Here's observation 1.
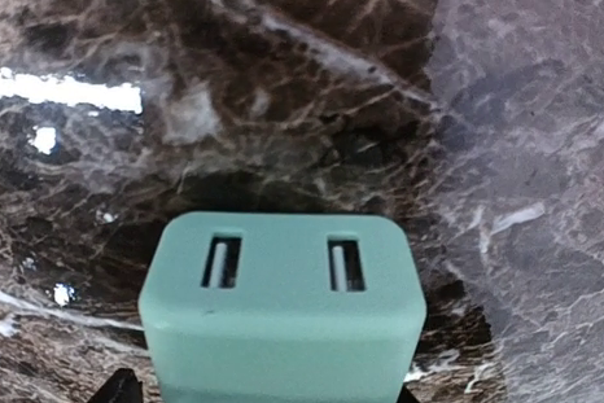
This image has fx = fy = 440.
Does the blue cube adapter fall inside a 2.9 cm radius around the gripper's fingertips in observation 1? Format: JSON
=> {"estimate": false}
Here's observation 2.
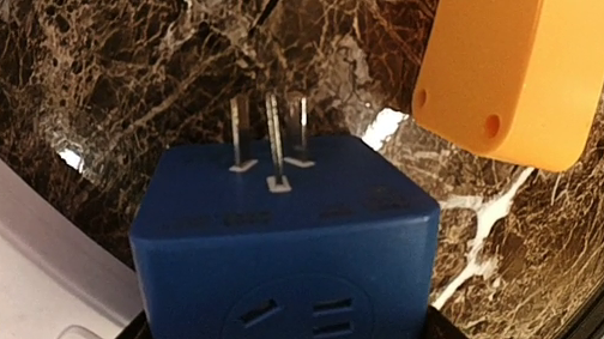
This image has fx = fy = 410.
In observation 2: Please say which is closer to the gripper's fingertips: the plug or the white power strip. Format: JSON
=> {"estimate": "plug"}
